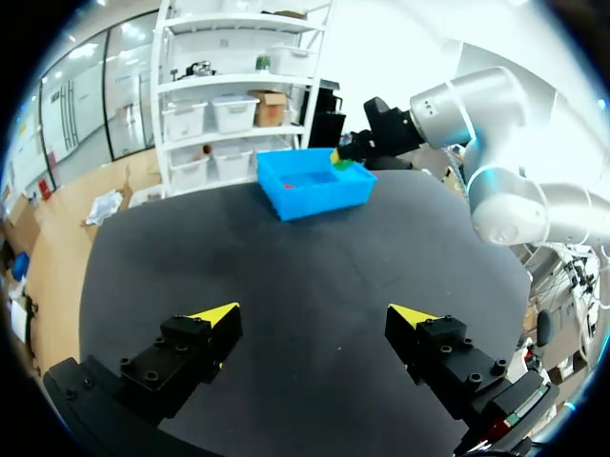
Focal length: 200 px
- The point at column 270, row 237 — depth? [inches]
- 13.4 inches
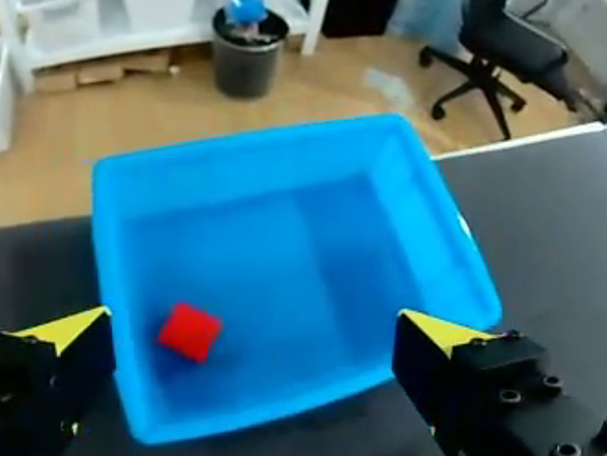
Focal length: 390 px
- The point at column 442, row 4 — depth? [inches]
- 59.3 inches
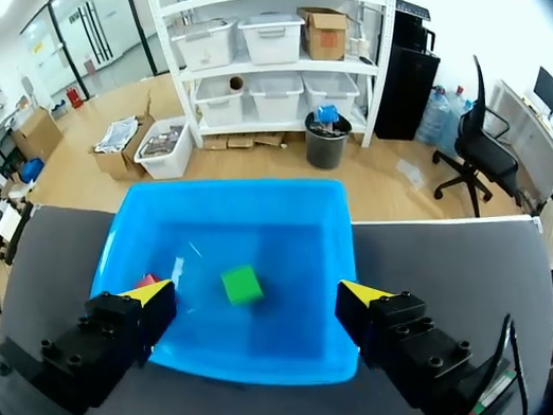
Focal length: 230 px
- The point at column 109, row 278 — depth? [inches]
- 6.6 inches
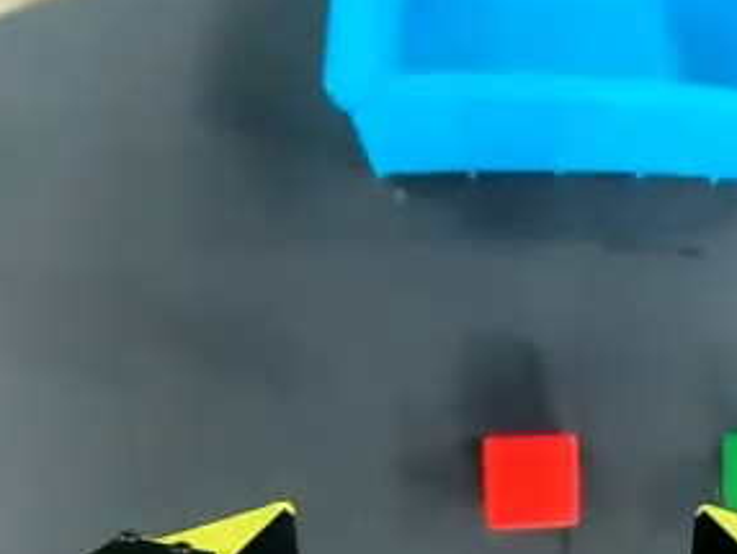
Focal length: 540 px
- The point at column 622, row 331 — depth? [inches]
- 7.5 inches
